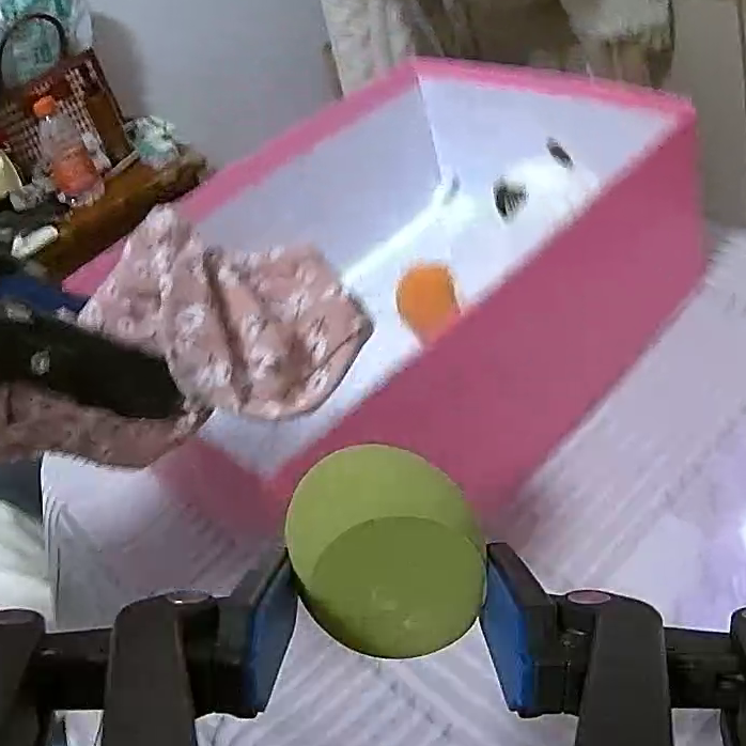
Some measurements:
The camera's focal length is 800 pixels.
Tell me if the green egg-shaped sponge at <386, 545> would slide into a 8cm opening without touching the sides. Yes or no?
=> yes
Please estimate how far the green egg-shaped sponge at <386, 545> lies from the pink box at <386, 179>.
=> 38.8cm or so.
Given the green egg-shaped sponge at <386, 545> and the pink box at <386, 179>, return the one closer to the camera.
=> That's the green egg-shaped sponge.
